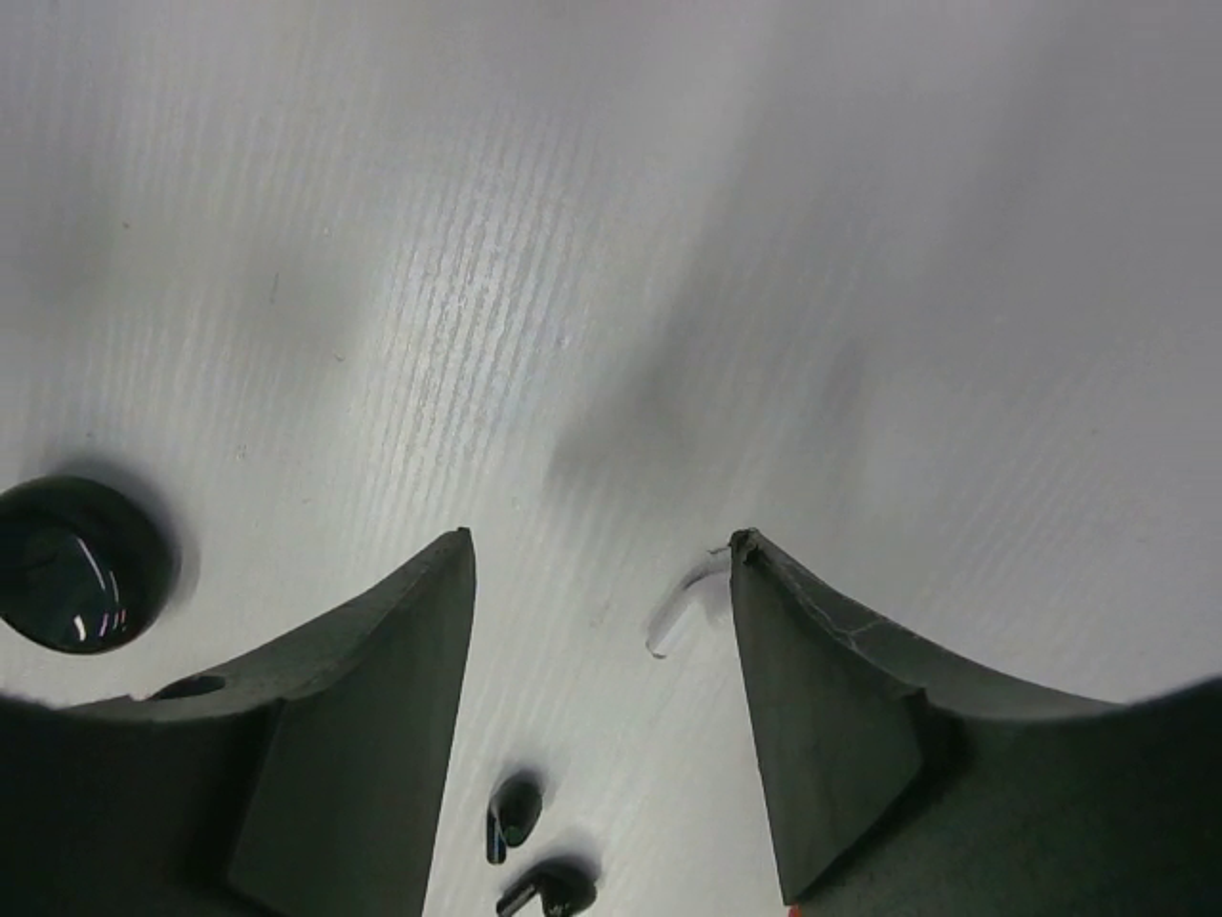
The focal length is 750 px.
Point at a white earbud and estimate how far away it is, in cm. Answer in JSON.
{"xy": [684, 602], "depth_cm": 18.3}
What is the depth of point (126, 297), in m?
0.18
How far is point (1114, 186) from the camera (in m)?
0.14
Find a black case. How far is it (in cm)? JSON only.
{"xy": [69, 564], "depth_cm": 18.5}
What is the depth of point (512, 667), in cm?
19.6
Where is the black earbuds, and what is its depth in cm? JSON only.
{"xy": [510, 812], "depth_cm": 20.1}
